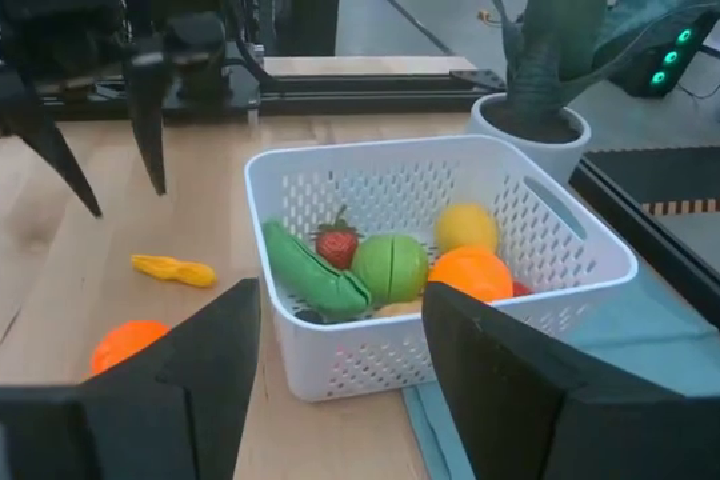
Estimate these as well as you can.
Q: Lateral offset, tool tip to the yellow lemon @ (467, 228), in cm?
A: From here, 11.0cm to the right.
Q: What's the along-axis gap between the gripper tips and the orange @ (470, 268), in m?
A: 0.149m forward.
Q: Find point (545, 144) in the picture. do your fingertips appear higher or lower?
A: The fingertips are lower in the picture.
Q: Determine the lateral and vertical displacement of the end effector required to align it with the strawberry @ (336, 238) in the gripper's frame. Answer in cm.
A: The gripper should go 1.6cm to the right and 5.3cm down.
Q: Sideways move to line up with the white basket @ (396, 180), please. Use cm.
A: It's 6.2cm to the right.
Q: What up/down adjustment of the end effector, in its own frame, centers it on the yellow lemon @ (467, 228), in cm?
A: It's 4.9cm down.
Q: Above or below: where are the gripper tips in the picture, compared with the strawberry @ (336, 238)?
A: In the picture, the gripper tips are below the strawberry @ (336, 238).
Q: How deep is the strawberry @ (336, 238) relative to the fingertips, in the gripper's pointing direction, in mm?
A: The strawberry @ (336, 238): 192mm.
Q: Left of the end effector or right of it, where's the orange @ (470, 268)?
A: Going by the photo, right.
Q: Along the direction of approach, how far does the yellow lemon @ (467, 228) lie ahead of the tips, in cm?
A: Close to 19.8cm.
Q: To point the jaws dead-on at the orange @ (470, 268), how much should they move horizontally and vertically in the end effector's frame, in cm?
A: Aligning the claw with the orange @ (470, 268) in the gripper's frame takes 9.6cm to the right and 5.8cm down.
